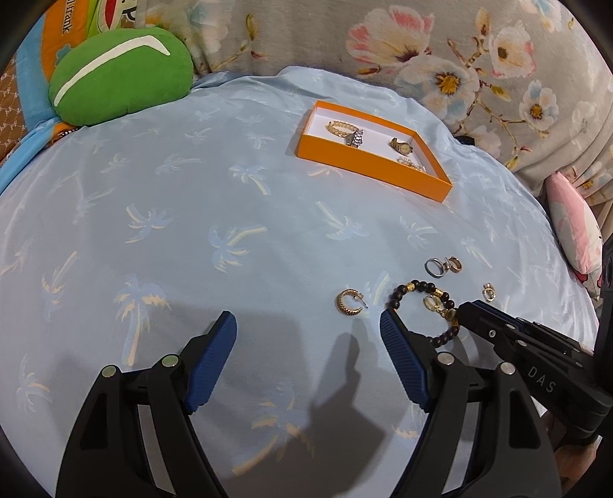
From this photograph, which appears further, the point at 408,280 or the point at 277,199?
the point at 277,199

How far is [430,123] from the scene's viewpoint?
0.424 meters

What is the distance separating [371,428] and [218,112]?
0.441m

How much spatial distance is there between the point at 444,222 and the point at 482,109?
0.480 meters

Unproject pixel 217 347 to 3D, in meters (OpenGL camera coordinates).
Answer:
(-0.038, -0.042, -0.090)

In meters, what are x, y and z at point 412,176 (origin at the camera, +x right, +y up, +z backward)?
(0.131, 0.089, -0.262)

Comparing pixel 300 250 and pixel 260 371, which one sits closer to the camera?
pixel 260 371

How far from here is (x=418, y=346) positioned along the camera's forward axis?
0.081m

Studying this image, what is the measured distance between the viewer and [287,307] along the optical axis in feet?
0.449

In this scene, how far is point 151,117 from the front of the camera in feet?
0.942

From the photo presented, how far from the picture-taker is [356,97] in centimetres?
42.7

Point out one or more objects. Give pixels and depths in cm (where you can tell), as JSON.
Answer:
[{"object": "palm-print blue cloth", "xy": [191, 229], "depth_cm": 15.9}, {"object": "pink pillow", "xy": [575, 226]}, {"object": "green cushion", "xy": [118, 80]}, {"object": "floral blanket", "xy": [459, 57]}, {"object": "orange box", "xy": [367, 168], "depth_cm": 26.5}]

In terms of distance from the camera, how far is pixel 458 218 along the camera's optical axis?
265 millimetres

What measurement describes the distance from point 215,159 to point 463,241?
0.969 ft

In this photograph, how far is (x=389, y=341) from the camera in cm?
10.2

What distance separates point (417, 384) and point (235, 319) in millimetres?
92

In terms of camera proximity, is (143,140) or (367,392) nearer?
(367,392)

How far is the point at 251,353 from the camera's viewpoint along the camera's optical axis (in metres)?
0.113
